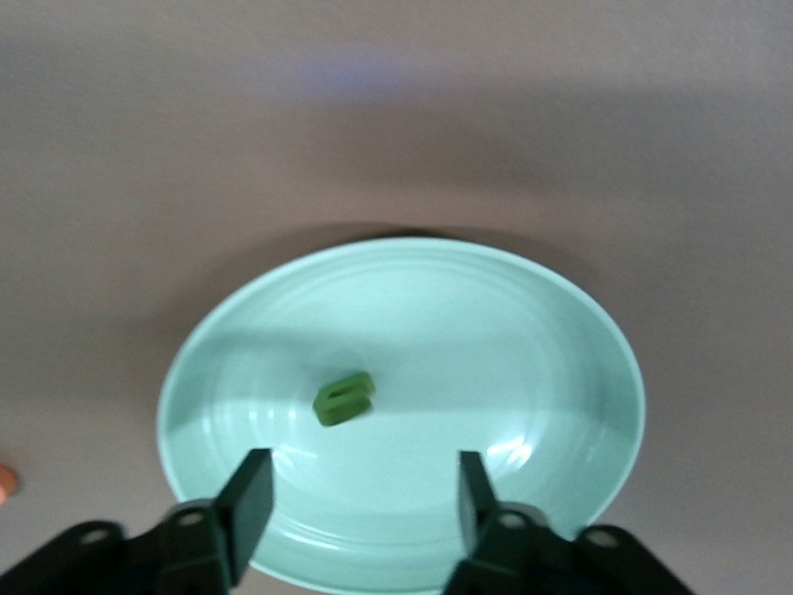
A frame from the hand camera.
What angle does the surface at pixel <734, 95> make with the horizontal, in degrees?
About 0 deg.
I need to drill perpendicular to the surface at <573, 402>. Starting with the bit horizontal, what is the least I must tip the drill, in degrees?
About 69 deg.
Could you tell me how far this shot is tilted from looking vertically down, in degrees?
About 29 deg.
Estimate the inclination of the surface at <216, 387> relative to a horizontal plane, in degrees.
About 39 deg.
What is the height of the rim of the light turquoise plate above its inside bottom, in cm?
About 2.1 centimetres.
